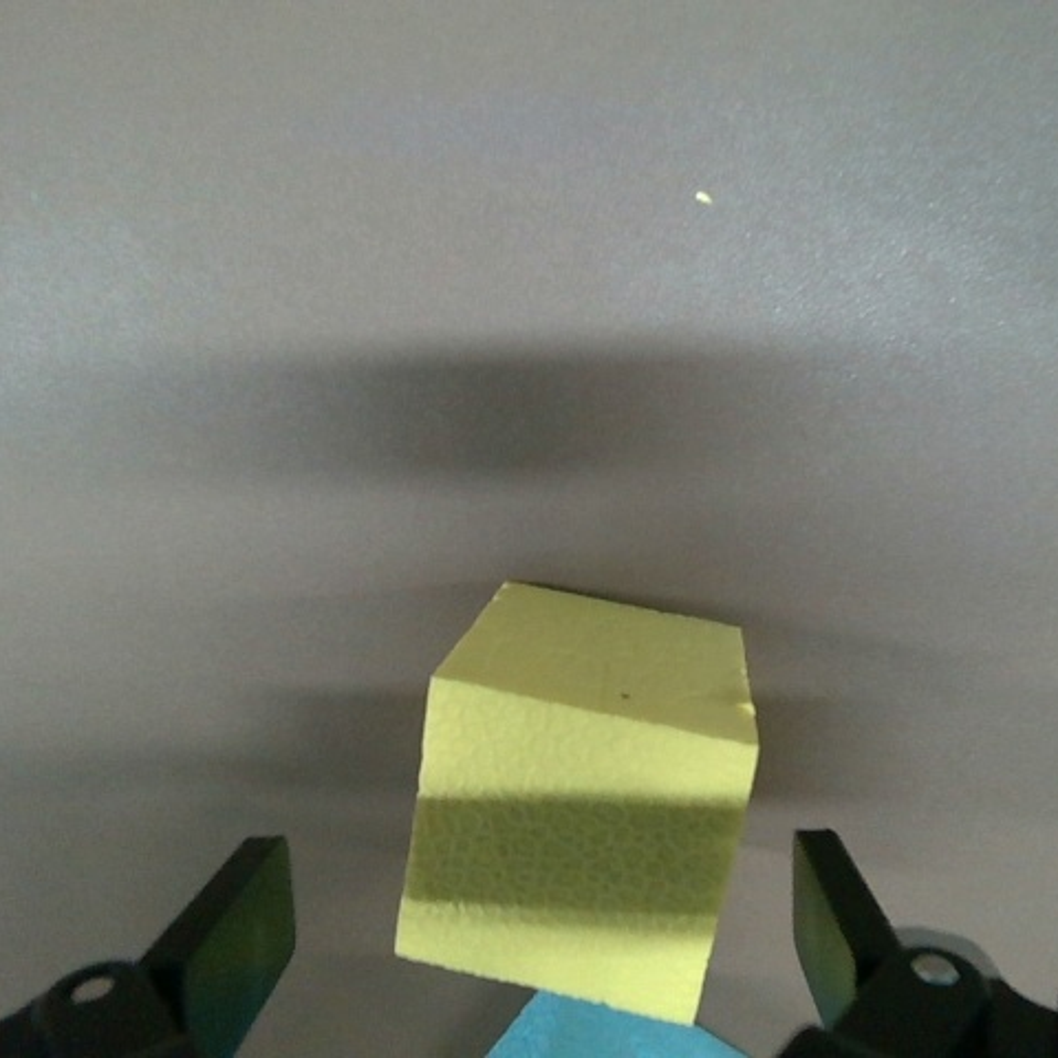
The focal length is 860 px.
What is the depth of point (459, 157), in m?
0.191
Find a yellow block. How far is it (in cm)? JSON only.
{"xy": [591, 726], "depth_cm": 15.4}
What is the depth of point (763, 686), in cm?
21.1
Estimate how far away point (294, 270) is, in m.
0.201
